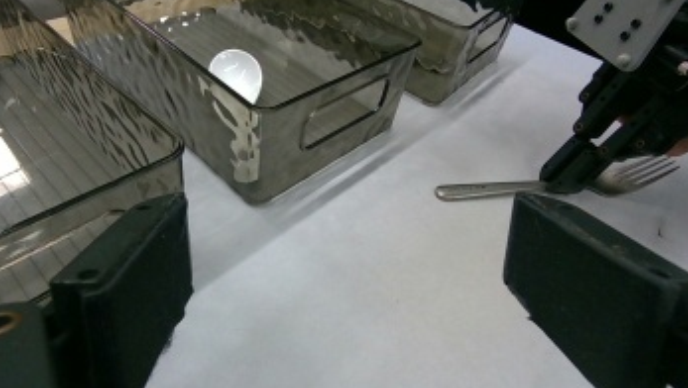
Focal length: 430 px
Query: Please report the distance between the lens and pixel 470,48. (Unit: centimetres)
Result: Approximately 37.3 cm.
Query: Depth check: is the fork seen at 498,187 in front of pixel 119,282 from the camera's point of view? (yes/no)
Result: No.
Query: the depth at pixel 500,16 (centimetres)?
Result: Approximately 39.8 cm.
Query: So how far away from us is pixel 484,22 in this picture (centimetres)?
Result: Approximately 36.4 cm.
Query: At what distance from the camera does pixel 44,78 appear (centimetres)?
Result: Approximately 29.3 cm.
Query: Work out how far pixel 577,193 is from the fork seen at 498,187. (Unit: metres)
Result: Approximately 0.069 m.
